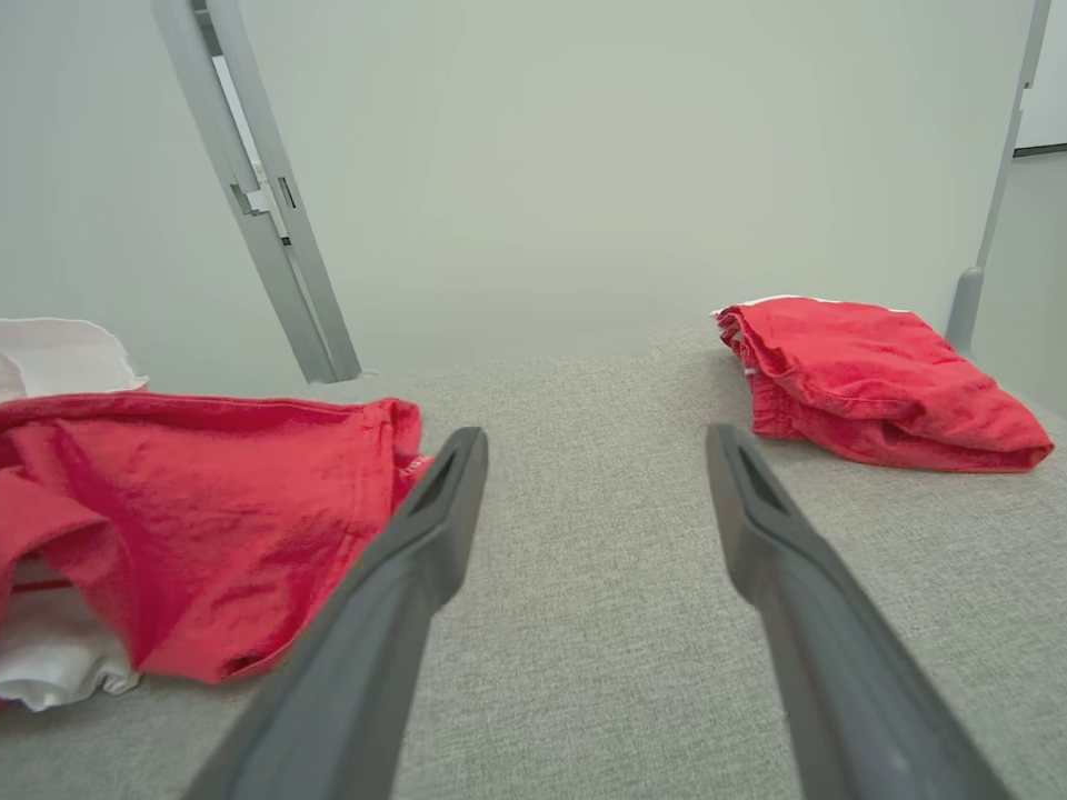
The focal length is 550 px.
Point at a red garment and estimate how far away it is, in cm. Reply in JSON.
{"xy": [203, 503], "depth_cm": 21.8}
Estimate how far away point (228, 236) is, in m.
0.656
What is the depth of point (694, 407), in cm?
35.3
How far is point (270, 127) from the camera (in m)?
0.613
